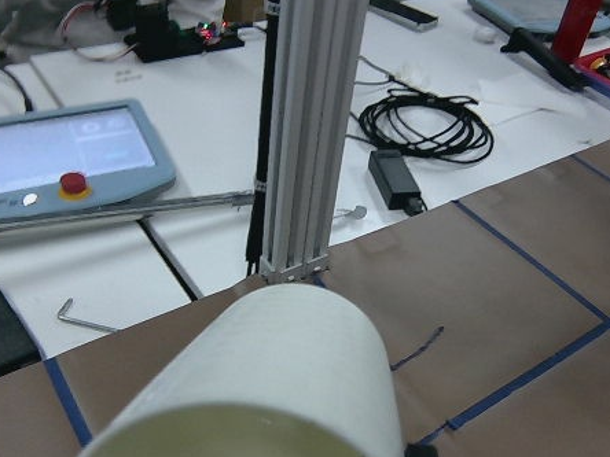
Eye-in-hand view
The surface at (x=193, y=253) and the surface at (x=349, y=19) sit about 38.7 centimeters from each other.
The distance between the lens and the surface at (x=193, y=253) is 77.8 centimeters.
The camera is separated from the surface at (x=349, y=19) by 48.2 centimeters.
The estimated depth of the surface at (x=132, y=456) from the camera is 15.5 centimeters.
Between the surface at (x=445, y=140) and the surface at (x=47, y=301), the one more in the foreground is the surface at (x=47, y=301).
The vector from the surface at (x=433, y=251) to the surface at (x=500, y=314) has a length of 10.7 centimeters.
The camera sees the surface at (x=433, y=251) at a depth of 70.2 centimeters.
